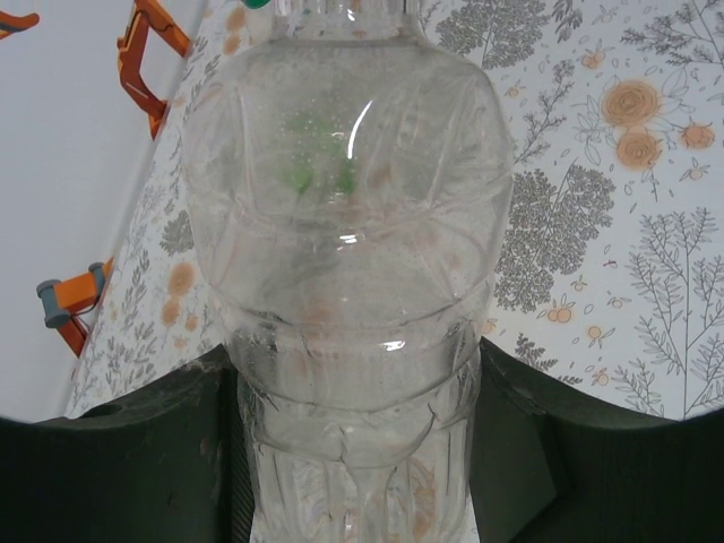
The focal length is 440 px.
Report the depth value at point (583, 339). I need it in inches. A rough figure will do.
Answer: around 13 in
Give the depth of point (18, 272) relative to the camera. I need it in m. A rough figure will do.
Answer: around 0.53 m
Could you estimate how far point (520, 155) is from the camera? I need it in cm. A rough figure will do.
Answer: around 38 cm
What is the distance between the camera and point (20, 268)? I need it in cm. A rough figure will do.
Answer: around 53 cm
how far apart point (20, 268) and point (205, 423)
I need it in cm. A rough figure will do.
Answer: around 59 cm
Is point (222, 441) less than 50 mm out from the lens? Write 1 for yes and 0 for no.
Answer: 0
